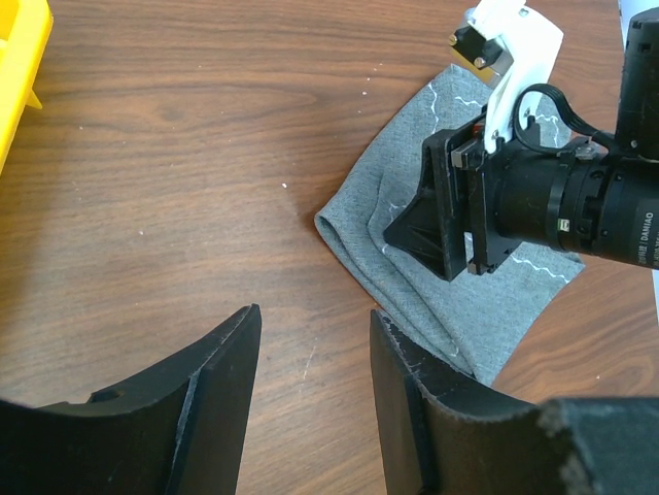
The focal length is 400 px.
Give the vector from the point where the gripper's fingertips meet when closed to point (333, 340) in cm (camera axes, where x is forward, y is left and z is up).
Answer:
(18.7, -0.6, -5.1)

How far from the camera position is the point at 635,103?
6.72 inches

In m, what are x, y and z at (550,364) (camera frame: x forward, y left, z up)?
(0.456, -0.245, -0.130)

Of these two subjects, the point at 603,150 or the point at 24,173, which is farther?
the point at 24,173

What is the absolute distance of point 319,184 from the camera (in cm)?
33.4

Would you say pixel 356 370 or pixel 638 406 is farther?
pixel 356 370

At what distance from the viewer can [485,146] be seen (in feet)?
0.73

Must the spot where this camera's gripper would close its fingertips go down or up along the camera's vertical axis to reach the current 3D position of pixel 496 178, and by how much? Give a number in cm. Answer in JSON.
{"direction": "up", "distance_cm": 6.6}

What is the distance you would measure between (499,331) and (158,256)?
1.070 feet

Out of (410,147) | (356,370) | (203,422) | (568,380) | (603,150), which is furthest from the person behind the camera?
(568,380)

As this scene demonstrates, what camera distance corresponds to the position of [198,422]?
0.256 feet

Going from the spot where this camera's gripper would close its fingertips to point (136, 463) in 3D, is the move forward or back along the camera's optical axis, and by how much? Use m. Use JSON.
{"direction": "back", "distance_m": 0.094}

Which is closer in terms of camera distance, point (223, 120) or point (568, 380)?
point (223, 120)

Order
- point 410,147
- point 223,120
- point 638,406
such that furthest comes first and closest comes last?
point 410,147 > point 223,120 > point 638,406

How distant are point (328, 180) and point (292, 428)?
20.3 centimetres

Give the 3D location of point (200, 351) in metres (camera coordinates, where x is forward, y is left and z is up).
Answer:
(0.099, 0.034, -0.025)

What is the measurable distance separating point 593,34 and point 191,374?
63.7 cm

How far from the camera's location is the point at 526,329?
422mm

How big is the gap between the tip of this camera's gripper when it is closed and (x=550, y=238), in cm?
15.2

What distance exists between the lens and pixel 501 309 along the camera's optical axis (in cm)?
41.0

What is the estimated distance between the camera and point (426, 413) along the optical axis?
6.4 cm

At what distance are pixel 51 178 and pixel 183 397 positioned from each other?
9.71 inches

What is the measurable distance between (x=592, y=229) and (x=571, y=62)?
15.42 inches

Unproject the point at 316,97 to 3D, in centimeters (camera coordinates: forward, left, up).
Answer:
(33.5, 1.6, 12.8)

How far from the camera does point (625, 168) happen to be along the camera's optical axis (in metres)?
0.20

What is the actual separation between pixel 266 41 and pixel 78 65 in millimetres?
134

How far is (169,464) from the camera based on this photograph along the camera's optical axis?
6.5 cm
